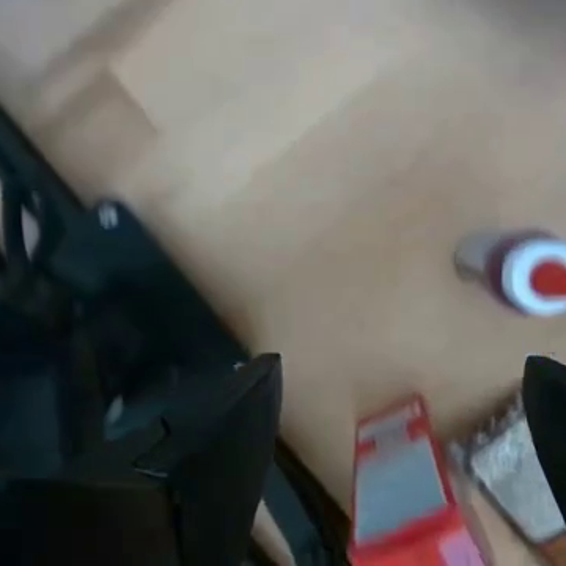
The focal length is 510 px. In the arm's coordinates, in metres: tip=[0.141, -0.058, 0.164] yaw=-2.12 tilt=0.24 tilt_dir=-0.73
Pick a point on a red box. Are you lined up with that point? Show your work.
Red box: at (409, 529)
Where the gripper would land: (358, 287)
Gap right in the image ≈ 0.012 m
Gap up in the image ≈ -0.073 m
Image right, in the arm's axes = (cos(yaw), sin(yaw)) = (cos(-2.12), sin(-2.12)) = (-0.522, -0.853)
Image up, in the arm's axes = (-sin(yaw), cos(yaw)) = (0.853, -0.522)
Move = gap right × image right + gap up × image up = 0.012 × (-0.522, -0.853) + (-0.073) × (0.853, -0.522) = (-0.069, 0.028) m
Goal = tip + move = (0.141, -0.058) + (-0.069, 0.028) = (0.072, -0.030) m
Length of the move = √((-0.069)² + 0.028²) = 0.074 m
Lined up (within 0.02 m)? 0.074 ≥ 0.02, so no
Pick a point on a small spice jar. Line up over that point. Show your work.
Small spice jar: at (525, 264)
Where the gripper would land: (358, 287)
Gap right in the image ≈ 0.058 m
Gap up in the image ≈ 0.019 m
Image right, in the arm's axes = (cos(yaw), sin(yaw)) = (cos(-2.12), sin(-2.12)) = (-0.522, -0.853)
Image up, in the arm's axes = (-sin(yaw), cos(yaw)) = (0.853, -0.522)
Move = gap right × image right + gap up × image up = 0.058 × (-0.522, -0.853) + 0.019 × (0.853, -0.522) = (-0.014, -0.059) m
Goal = tip + move = (0.141, -0.058) + (-0.014, -0.059) = (0.127, -0.117) m
Length of the move = √((-0.014)² + (-0.059)²) = 0.061 m
Lined up before moving (within 0.02 m)? 0.061 ≥ 0.02, so no
